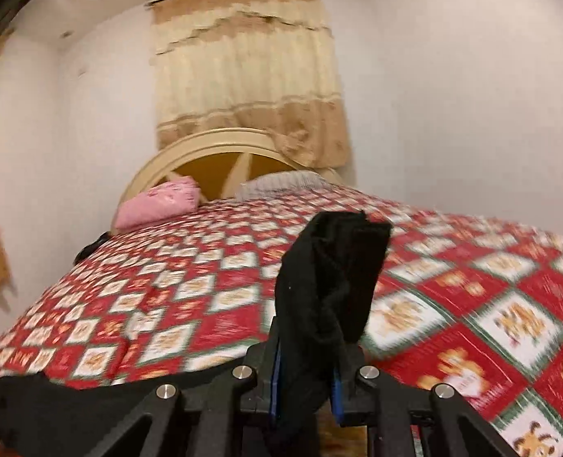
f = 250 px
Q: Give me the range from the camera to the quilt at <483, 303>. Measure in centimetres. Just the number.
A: 18.0
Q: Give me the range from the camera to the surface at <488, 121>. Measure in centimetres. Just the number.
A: 89.7
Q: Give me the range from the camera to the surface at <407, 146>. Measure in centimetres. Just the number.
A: 172.1
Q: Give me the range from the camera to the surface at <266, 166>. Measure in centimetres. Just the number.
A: 181.0
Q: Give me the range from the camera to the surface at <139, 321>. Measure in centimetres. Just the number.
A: 38.6
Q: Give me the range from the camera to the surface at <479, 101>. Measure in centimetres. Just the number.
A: 91.2
